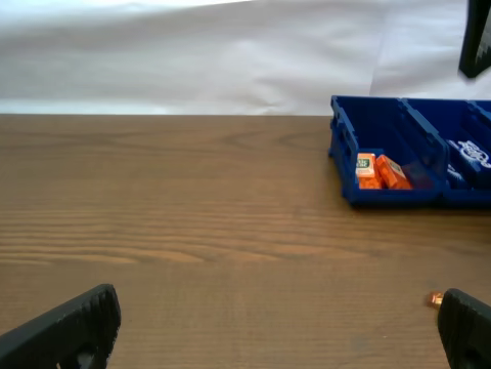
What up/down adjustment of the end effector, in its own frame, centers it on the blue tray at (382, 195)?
It's 10.0 cm down in the gripper's frame.
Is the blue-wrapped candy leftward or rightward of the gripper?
Should be right.
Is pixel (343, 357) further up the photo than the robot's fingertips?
No.
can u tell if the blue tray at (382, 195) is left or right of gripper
I'd say right.
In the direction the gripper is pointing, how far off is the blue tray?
About 26.1 cm.
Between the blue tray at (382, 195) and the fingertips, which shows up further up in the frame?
The blue tray at (382, 195) is further up in the frame.
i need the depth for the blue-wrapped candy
40.5 cm, roughly.
